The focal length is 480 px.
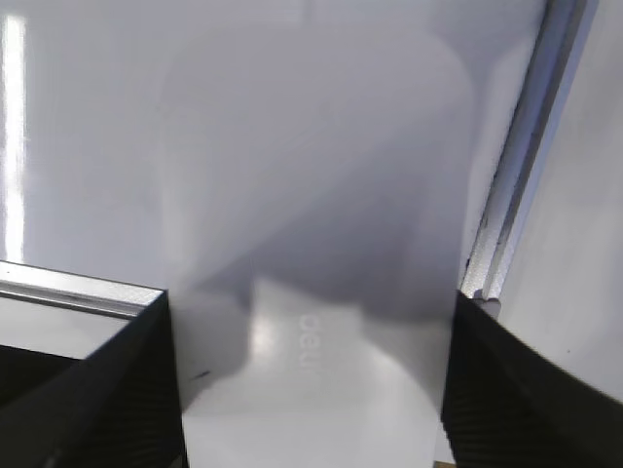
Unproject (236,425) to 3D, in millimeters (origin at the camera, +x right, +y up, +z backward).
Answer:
(-18, -48, -110)

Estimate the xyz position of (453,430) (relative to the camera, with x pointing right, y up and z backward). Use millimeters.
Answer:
(30, -46, -104)

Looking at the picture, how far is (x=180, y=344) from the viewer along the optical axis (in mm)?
107

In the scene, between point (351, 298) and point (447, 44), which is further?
point (447, 44)

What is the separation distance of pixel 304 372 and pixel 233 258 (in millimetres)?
31

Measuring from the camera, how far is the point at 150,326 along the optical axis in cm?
9.5

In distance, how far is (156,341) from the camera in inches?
3.64

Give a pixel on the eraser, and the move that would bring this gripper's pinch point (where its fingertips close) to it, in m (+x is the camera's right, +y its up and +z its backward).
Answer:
(311, 390), offset (0.001, -0.014, 0.014)

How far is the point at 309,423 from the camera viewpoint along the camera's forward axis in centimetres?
11.0

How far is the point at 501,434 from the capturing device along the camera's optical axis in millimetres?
80

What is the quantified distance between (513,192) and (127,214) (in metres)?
0.183

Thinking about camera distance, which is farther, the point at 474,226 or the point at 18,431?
the point at 474,226

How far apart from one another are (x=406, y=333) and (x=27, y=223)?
0.687 ft

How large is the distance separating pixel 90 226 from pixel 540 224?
0.714 ft

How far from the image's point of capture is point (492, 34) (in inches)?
7.84

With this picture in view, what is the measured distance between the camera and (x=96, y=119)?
21.9cm

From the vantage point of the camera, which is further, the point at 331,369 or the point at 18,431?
the point at 331,369

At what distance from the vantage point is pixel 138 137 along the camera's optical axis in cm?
22.1
